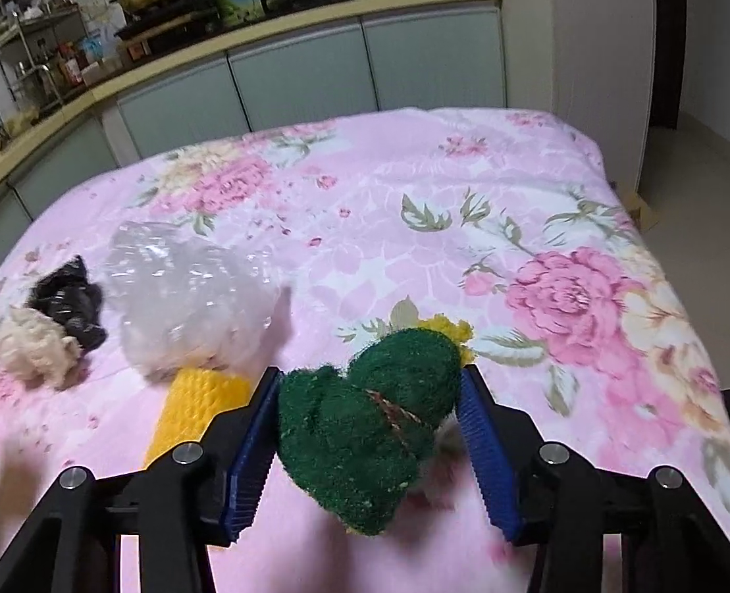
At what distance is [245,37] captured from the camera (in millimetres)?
854

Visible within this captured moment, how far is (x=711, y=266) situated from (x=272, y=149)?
1.357 meters

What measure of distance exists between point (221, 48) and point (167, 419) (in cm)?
102.8

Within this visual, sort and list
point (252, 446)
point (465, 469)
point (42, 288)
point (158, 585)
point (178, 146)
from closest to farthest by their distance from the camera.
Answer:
1. point (158, 585)
2. point (252, 446)
3. point (465, 469)
4. point (42, 288)
5. point (178, 146)

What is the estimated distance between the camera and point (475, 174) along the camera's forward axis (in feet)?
0.925

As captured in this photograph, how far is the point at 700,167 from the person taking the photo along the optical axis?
1324 millimetres

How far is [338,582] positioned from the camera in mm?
120

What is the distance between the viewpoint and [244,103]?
97.7cm

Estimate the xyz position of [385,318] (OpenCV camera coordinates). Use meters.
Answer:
(0.010, 0.011, 0.203)

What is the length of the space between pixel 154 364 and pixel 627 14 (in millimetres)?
1060

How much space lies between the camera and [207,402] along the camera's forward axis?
16.4 centimetres

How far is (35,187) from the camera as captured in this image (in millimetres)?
666

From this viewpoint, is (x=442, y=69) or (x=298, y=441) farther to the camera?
(x=442, y=69)

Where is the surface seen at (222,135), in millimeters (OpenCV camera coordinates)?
(-404, -451, 1031)

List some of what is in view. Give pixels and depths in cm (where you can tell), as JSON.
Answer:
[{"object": "black wrapper", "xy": [69, 299], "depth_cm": 22.4}, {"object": "crumpled clear plastic bag", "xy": [184, 293]}, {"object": "cream wad", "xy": [36, 349], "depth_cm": 18.7}]

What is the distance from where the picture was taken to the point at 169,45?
3.220 ft

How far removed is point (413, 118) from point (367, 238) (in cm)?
18.6

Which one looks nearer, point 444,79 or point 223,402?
point 223,402
